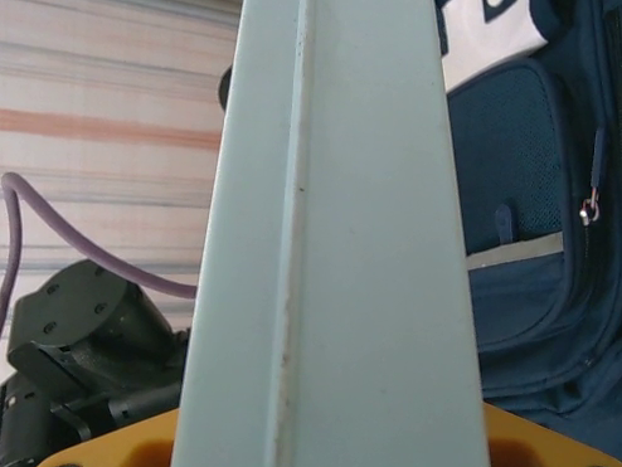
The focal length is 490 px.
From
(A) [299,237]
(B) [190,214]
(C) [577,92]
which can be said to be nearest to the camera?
(A) [299,237]

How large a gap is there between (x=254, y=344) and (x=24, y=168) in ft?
2.808

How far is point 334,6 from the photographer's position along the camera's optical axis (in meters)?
0.086

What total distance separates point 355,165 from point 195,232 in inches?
33.16

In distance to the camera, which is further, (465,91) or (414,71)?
(465,91)

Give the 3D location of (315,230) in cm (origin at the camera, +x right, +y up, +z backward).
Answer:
(0.1, 0.0, -6.5)

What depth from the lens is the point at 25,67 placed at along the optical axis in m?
0.786

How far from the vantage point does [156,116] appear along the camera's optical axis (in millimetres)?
865

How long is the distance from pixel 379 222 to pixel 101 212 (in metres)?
0.839

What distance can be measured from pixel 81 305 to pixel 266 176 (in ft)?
0.720

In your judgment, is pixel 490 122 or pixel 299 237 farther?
pixel 490 122

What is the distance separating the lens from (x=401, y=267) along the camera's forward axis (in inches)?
2.46

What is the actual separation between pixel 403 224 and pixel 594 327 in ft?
0.713

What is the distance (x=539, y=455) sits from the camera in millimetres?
64

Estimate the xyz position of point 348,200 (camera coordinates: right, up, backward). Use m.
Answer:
(0.005, 0.004, -0.067)

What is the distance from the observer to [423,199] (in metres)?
0.067

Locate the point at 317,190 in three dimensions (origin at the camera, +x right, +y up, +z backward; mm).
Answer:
(1, 6, -68)

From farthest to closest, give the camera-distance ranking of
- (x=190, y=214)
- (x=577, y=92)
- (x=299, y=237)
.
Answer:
(x=190, y=214) → (x=577, y=92) → (x=299, y=237)

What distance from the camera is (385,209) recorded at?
6.6cm

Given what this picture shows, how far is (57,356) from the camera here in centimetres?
24.3

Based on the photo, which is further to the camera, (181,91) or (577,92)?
(181,91)

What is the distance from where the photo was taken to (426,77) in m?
0.078

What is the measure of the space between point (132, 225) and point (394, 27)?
2.701 feet
